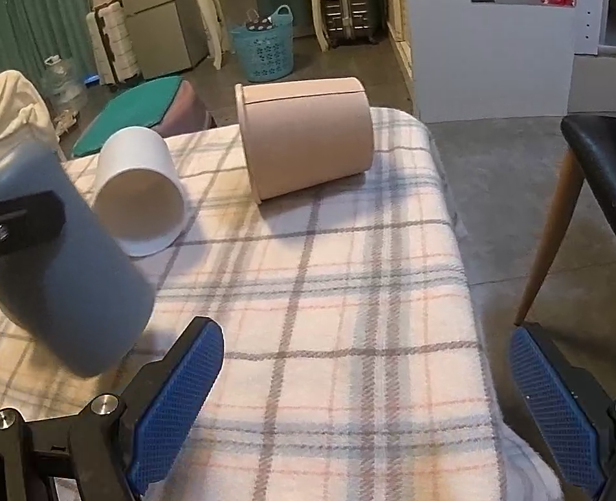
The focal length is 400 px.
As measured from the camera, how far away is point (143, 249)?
28.5 cm

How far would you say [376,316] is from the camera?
207mm

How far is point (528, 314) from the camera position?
29.07 inches

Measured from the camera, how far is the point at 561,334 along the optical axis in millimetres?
683

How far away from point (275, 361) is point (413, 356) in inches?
2.74

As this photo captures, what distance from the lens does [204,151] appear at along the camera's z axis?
385 millimetres

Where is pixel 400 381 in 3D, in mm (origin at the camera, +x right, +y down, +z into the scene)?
(42, 62, 177)

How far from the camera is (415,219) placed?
25.3 centimetres

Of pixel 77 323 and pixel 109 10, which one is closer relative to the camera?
pixel 77 323

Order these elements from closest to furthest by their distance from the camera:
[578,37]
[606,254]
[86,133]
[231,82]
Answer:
[86,133], [606,254], [578,37], [231,82]

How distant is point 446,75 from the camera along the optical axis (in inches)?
47.56

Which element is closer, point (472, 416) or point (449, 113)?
point (472, 416)

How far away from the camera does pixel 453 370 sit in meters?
0.17

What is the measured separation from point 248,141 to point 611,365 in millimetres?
780

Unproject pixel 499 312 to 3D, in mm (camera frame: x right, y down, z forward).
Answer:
(402, 139, 773)

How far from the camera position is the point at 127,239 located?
11.08 inches

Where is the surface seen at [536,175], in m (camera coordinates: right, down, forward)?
(0.685, -0.218, 1.047)

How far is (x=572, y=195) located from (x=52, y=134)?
75.57 inches

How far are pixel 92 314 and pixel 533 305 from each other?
0.83 m

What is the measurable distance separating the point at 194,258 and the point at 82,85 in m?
3.09

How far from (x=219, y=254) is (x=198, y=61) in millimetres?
2720

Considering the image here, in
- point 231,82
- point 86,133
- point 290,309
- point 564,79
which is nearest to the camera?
point 290,309

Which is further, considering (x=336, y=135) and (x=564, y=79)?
(x=564, y=79)
